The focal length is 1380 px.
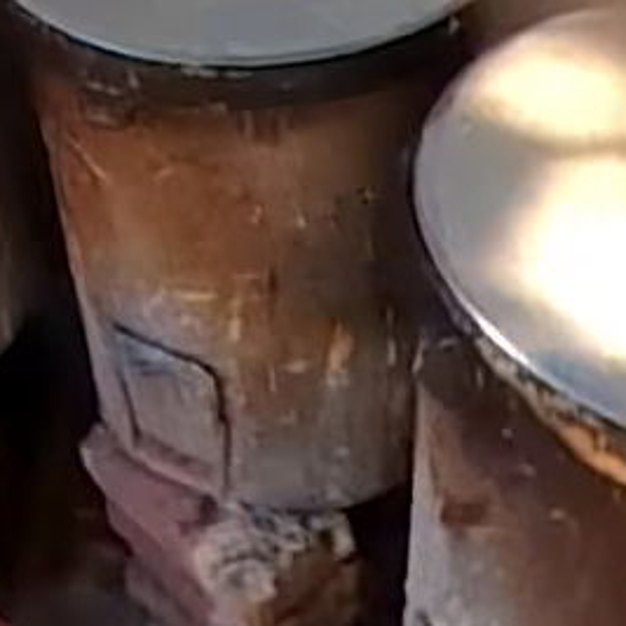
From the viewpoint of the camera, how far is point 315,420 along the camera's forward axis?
44.10 inches

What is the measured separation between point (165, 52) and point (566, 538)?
37.3 centimetres

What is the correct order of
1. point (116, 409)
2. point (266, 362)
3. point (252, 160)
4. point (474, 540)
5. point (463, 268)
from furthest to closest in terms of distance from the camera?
point (116, 409), point (266, 362), point (252, 160), point (474, 540), point (463, 268)

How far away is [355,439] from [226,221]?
271 millimetres

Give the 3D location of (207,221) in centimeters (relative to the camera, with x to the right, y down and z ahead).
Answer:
(-7.4, -6.4, 96.3)

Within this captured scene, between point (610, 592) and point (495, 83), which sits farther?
point (495, 83)

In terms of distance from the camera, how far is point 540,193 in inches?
29.44

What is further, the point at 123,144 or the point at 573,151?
the point at 123,144

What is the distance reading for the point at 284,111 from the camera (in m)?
0.88

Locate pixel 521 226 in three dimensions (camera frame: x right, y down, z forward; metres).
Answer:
(0.112, -0.047, 0.744)

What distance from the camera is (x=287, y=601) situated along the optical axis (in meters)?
1.19

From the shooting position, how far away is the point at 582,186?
743 millimetres

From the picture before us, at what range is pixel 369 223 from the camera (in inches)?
38.04

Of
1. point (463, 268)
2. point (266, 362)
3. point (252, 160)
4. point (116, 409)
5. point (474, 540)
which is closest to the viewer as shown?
point (463, 268)

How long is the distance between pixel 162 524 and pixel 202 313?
0.996 feet

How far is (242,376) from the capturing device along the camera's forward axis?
3.482 ft

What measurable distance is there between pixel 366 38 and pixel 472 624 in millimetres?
369

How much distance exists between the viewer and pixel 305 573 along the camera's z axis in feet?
3.88

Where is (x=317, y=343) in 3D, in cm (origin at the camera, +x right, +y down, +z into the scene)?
(0.3, 2.2, 103.7)

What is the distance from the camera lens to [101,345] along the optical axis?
1.15 m

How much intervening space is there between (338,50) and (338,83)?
0.02 metres

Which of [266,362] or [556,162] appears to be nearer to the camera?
[556,162]

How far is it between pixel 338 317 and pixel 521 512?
0.30m
